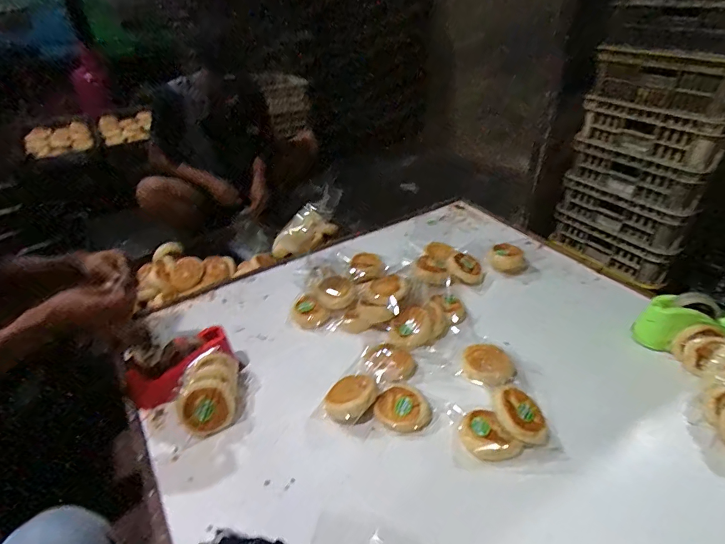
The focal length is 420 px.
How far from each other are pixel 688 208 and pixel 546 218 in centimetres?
42.5

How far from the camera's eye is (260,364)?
36.13 inches

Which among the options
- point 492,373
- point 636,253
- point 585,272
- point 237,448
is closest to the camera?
point 237,448

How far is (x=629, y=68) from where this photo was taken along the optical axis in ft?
3.92

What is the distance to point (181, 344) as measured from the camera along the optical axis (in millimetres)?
825

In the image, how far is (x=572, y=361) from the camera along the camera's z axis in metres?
0.91

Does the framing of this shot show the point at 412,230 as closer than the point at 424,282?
No

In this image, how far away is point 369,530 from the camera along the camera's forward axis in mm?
628

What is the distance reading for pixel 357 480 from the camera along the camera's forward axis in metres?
0.69

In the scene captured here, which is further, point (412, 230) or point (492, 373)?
point (412, 230)

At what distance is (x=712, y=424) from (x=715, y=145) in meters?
0.75

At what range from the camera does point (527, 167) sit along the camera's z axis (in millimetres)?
1577

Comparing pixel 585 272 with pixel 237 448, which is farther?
pixel 585 272

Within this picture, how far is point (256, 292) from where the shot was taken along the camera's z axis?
3.629 ft

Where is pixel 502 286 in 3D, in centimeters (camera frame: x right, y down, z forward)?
(37.2, 3.8, 111.2)

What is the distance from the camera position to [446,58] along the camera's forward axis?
202.3cm

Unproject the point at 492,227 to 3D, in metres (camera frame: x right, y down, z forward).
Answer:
(0.435, -0.148, 1.407)

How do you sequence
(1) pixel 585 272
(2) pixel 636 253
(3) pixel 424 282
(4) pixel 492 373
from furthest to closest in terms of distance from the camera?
(2) pixel 636 253 → (1) pixel 585 272 → (3) pixel 424 282 → (4) pixel 492 373

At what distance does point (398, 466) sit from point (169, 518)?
0.37m

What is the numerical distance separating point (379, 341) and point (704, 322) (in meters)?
0.66

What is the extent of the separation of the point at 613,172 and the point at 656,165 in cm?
12.0

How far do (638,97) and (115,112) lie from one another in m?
2.40

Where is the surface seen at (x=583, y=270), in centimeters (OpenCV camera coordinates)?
(62.2, -0.4, 117.8)
